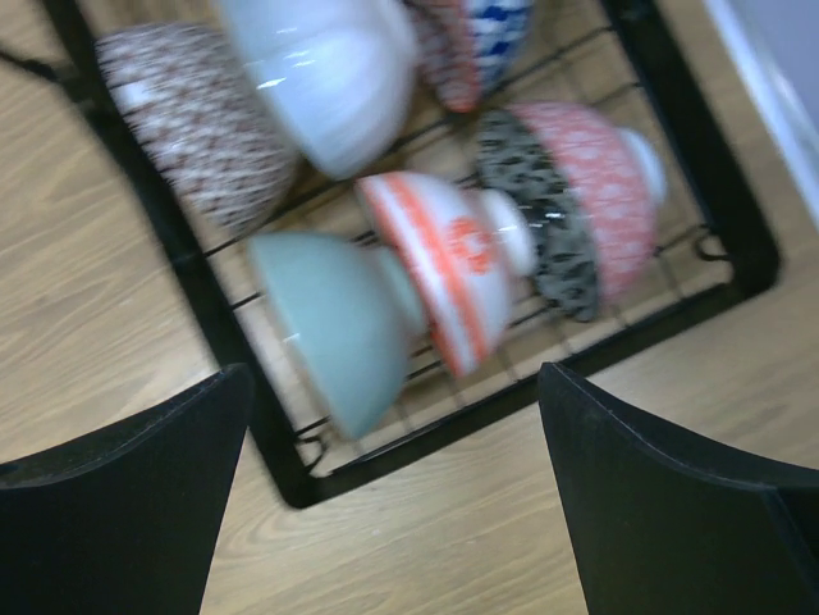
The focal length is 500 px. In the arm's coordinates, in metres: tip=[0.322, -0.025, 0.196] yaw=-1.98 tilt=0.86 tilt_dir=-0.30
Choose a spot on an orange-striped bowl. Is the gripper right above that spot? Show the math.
Orange-striped bowl: pixel (442, 263)
Spot straight below the gripper: (439, 334)
Gap right in the picture ≈ 0.010 m
Gap up in the picture ≈ 0.037 m
Picture right, in the arm's axes = (cos(yaw), sin(yaw)) = (cos(-1.98), sin(-1.98)) = (-0.398, -0.917)
Picture up, in the arm's axes = (-sin(yaw), cos(yaw)) = (0.917, -0.398)
Move = gap right * picture right + gap up * picture up = 0.010 * (-0.398, -0.917) + 0.037 * (0.917, -0.398) = (0.030, -0.024) m
Target = tip + move = (0.322, -0.025) + (0.030, -0.024) = (0.352, -0.049) m
Length of the move = sqrt(0.030^2 + (-0.024)^2) = 0.038 m
Lined up (within 0.02 m)? 0.038 >= 0.02, so no
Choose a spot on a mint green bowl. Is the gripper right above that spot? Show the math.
Mint green bowl: pixel (333, 320)
Spot straight below the gripper: (439, 334)
Gap right in the picture ≈ -0.036 m
Gap up in the picture ≈ 0.014 m
Picture right, in the arm's axes = (cos(yaw), sin(yaw)) = (cos(-1.98), sin(-1.98)) = (-0.398, -0.917)
Picture up, in the arm's axes = (-sin(yaw), cos(yaw)) = (0.917, -0.398)
Move = gap right * picture right + gap up * picture up = -0.036 * (-0.398, -0.917) + 0.014 * (0.917, -0.398) = (0.027, 0.027) m
Target = tip + move = (0.322, -0.025) + (0.027, 0.027) = (0.349, 0.002) m
Length of the move = sqrt(0.027^2 + 0.027^2) = 0.038 m
Lined up (within 0.02 m)? 0.038 >= 0.02, so no
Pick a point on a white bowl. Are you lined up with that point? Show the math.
White bowl: pixel (326, 77)
Spot straight below the gripper: (439, 334)
Gap right in the picture ≈ -0.038 m
Gap up in the picture ≈ 0.118 m
Picture right, in the arm's axes = (cos(yaw), sin(yaw)) = (cos(-1.98), sin(-1.98)) = (-0.398, -0.917)
Picture up, in the arm's axes = (-sin(yaw), cos(yaw)) = (0.917, -0.398)
Move = gap right * picture right + gap up * picture up = -0.038 * (-0.398, -0.917) + 0.118 * (0.917, -0.398) = (0.123, -0.012) m
Target = tip + move = (0.322, -0.025) + (0.123, -0.012) = (0.445, -0.037) m
Length of the move = sqrt(0.123^2 + (-0.012)^2) = 0.124 m
Lined up (within 0.02 m)? 0.124 >= 0.02, so no
